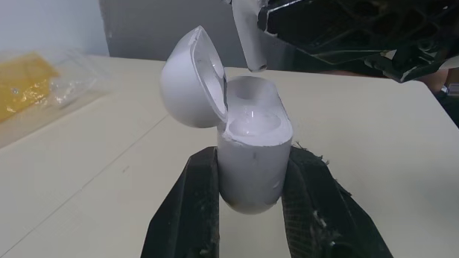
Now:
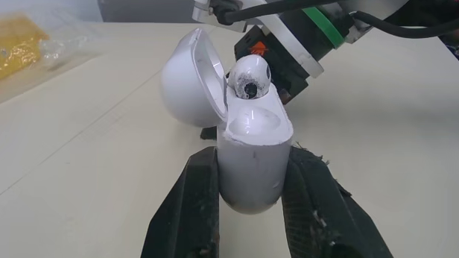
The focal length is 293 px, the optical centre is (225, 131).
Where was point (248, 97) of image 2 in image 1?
moved
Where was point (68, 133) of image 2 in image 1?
[76, 176]
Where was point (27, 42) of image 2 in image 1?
[39, 80]
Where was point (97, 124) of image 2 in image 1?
[105, 168]
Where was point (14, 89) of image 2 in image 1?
[23, 128]
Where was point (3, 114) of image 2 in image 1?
[12, 154]
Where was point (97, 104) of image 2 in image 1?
[105, 145]
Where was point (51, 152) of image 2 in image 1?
[59, 197]
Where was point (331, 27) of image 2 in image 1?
moved
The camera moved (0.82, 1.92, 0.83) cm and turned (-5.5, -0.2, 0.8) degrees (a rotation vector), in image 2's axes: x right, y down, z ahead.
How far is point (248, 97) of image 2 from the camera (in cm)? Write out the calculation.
Match in image 1: it moved, so can't triangulate
Depth ≈ 8.7 cm
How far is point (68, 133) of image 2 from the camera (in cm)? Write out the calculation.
Match in image 1: (76, 176)
Lens distortion: small
Without the rotation = (76, 176) rotated by (5.5, 0.2, -0.8) degrees = (79, 150)
Shift in y = 150 − 133 = 17 px
Pixels from centre = 150 − 131 = 19 px
Depth = (focal length × move down − pixels from centre × move ahead) / shift = (293 × 1.92 − 19 × 0.83) / 17 = (562.56 − 15.77) / 17 = 546.79 / 17 = 32.2 cm
